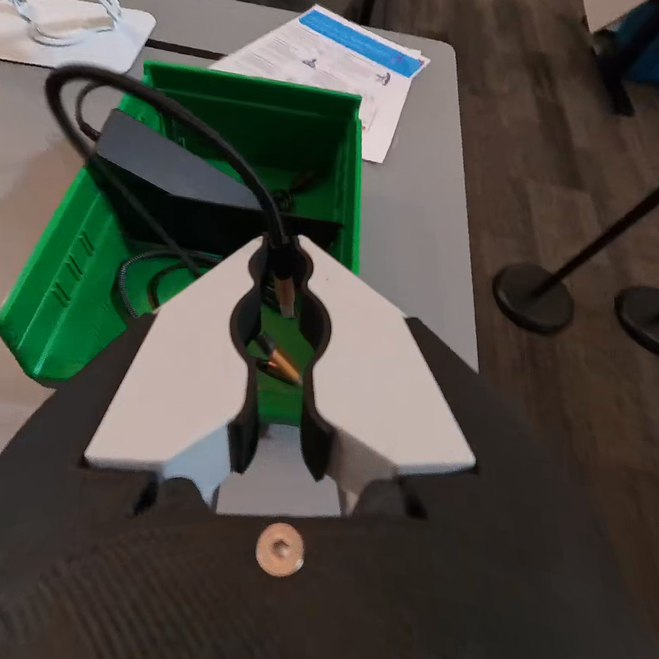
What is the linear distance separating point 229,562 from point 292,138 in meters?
0.42

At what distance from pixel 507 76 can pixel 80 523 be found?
7.887ft

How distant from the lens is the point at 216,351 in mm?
84

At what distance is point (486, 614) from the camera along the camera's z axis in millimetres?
52

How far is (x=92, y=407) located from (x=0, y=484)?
0.65 inches

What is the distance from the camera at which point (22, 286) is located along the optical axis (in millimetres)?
222

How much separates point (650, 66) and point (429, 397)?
2.75 m

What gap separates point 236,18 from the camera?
0.55 m

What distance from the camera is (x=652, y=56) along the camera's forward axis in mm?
1923

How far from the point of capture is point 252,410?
7.5 cm

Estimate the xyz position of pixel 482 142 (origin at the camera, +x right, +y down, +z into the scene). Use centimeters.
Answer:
(62.3, -79.4, 165.1)

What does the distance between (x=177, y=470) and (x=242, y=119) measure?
1.310 feet

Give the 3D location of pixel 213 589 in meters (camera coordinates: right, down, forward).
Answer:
(-0.014, 0.029, 0.050)

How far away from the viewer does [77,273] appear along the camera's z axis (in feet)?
0.91

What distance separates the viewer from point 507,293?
1320 millimetres

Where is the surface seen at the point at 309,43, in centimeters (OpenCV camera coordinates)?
(-3.1, -43.7, 55.0)

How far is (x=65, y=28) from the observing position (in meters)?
0.46
